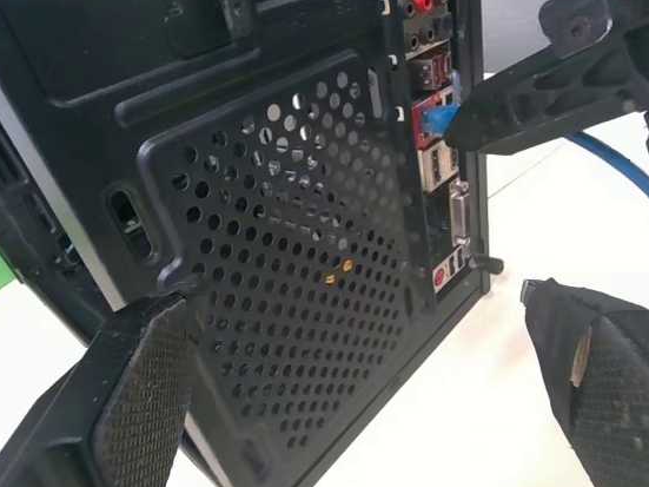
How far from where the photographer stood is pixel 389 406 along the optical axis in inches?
9.25

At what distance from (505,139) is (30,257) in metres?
0.41

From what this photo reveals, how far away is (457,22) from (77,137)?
167mm

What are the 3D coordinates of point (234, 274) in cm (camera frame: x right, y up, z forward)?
(-2.9, -1.0, 14.9)

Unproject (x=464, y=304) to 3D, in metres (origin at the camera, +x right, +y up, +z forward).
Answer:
(0.082, -0.036, 0.271)

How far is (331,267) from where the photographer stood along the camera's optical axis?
0.18m

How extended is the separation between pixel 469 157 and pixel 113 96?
17.7 cm

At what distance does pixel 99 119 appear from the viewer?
111mm

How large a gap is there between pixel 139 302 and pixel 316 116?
96 mm

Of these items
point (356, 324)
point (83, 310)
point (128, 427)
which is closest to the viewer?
point (128, 427)

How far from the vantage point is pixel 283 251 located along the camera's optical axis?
16.0 centimetres

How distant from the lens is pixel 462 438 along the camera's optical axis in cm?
21.1

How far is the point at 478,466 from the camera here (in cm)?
19.7

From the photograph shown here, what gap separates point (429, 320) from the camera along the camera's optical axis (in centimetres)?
24.5

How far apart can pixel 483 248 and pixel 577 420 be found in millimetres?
201

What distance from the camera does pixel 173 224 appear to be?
130 millimetres

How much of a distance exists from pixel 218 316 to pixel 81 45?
3.24 inches

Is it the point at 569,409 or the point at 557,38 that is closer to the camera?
the point at 569,409

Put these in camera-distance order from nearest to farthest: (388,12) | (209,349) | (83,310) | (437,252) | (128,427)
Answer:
(128,427), (209,349), (388,12), (437,252), (83,310)

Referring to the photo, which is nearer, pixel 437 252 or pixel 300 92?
pixel 300 92

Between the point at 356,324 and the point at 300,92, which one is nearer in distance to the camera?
the point at 300,92

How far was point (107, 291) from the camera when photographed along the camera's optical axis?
5.00 inches

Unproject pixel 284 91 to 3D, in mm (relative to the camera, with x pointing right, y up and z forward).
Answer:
(-12, 47, 145)
